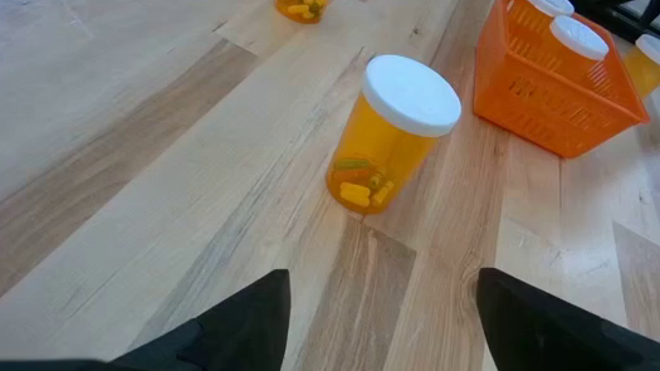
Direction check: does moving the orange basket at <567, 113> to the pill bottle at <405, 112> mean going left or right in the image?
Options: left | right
left
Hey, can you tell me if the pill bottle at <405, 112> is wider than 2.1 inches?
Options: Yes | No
No
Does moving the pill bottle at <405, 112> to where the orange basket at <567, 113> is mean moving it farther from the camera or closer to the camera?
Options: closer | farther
farther
